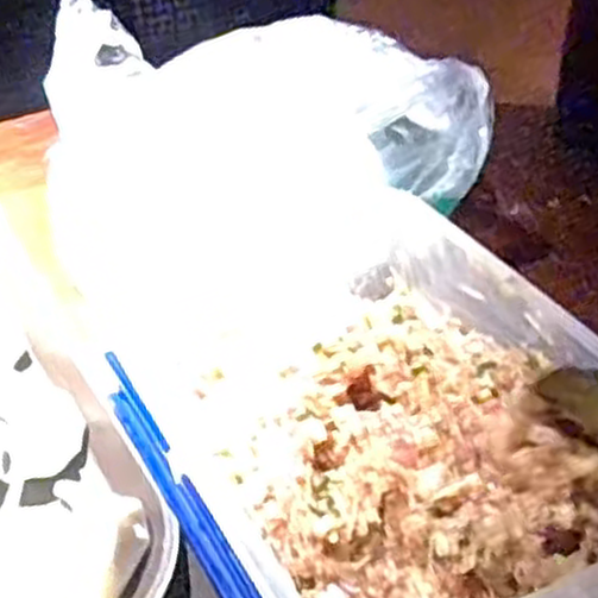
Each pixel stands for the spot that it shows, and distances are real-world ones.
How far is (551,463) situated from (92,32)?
1.118ft

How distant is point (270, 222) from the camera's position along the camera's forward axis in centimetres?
55.0

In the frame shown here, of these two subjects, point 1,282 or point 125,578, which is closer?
point 125,578

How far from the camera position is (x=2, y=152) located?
725mm

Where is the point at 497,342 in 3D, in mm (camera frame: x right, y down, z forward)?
(92, 21, 438)

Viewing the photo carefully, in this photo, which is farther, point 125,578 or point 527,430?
point 125,578

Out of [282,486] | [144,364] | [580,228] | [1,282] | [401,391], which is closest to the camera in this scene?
[282,486]

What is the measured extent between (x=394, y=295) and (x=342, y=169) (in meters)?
0.106

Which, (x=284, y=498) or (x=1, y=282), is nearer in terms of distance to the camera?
(x=284, y=498)

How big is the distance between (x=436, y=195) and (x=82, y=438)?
0.253m

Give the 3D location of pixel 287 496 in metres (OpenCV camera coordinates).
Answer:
(-0.005, 0.077, 0.360)

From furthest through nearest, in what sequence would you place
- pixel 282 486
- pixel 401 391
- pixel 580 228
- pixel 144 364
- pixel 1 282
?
pixel 580 228, pixel 1 282, pixel 144 364, pixel 401 391, pixel 282 486

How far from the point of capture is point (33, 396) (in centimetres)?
45.9

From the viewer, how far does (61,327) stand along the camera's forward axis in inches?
19.31

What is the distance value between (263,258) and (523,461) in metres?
0.226

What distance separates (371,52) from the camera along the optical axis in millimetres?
572

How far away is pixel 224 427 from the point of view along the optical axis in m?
0.390

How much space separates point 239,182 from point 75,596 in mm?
291

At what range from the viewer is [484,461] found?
1.190 feet

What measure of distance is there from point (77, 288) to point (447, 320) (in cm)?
20.1

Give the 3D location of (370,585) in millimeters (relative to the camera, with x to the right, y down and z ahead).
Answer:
(27, 108, 347)

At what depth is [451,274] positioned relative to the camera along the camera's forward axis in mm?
463

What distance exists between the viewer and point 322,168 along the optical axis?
573mm
